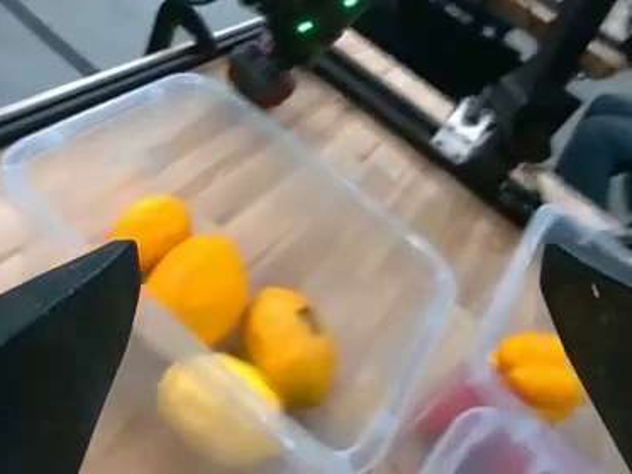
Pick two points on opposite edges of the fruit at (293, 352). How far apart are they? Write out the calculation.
True size ≈ 8.8 cm
Edge pixels: (257, 297), (324, 398)
Size in pixels = √((324 - 257)² + (398 - 297)²) = 121 px
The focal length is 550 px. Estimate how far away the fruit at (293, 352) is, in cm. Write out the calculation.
Depth = focal length · true size / size in pixels = 550 · 8.8 / 121 = 40.0 cm
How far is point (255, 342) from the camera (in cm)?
39.6
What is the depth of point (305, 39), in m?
0.573
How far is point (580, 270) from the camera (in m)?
0.095
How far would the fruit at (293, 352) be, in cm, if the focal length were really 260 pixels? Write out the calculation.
Depth = focal length · true size / size in pixels = 260 · 8.8 / 121 = 18.9 cm
